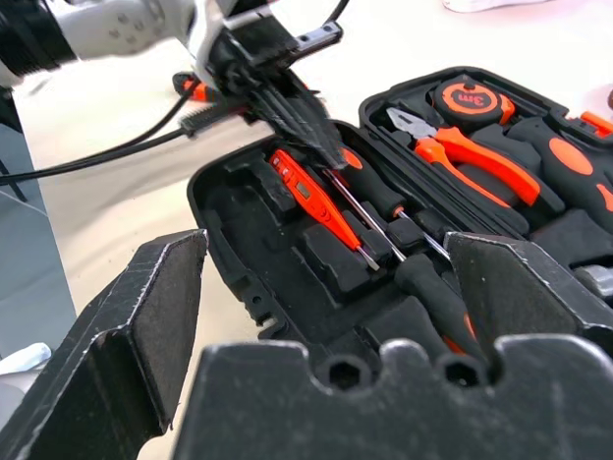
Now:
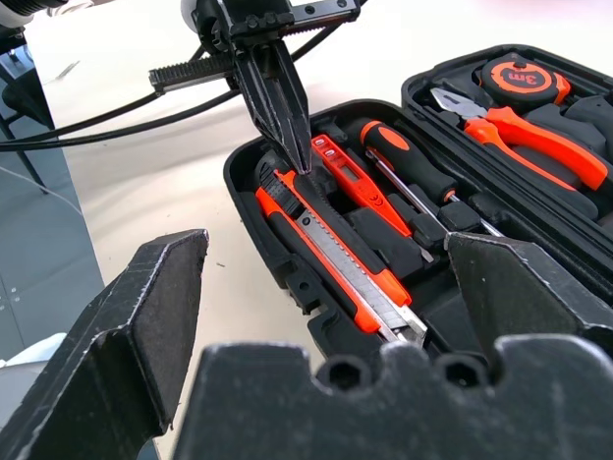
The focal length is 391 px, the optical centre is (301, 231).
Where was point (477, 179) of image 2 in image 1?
[423, 196]
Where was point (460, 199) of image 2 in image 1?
[407, 215]
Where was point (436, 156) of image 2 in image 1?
[387, 175]
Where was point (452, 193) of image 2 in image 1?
[400, 209]
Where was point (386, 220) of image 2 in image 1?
[337, 236]
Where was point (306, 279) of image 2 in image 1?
[259, 293]
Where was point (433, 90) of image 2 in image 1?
[389, 110]
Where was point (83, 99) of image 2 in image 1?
[55, 116]
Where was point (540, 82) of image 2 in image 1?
[487, 103]
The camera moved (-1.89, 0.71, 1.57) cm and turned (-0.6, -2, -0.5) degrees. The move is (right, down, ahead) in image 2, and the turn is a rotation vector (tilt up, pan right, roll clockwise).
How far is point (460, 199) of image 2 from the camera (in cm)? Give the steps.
Match in image 1: (407, 215)
Lens distortion: small
With the camera's turn undone = (407, 215) rotated by (0.6, 2, 0.5) degrees = (422, 212)
Shift in x = 422 − 460 = -38 px
Pixels from centre = 422 − 301 = 121 px
Depth = (focal length × move right − pixels from centre × move ahead) ÷ shift = (391 × (-1.89) − 121 × 1.57) ÷ (-38) = (-738.99 − 189.97) ÷ (-38) = -928.96 ÷ (-38) = 24.4 cm
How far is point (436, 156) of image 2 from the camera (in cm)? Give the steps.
Match in image 1: (387, 175)
Lens distortion: small
With the camera's turn undone = (387, 175) rotated by (0.6, 2, 0.5) degrees = (402, 171)
Shift in x = 402 − 436 = -34 px
Pixels from centre = 402 − 301 = 101 px
Depth = (focal length × move right − pixels from centre × move ahead) ÷ shift = (391 × (-1.89) − 101 × 1.57) ÷ (-34) = (-738.99 − 158.57) ÷ (-34) = -897.56 ÷ (-34) = 26.4 cm
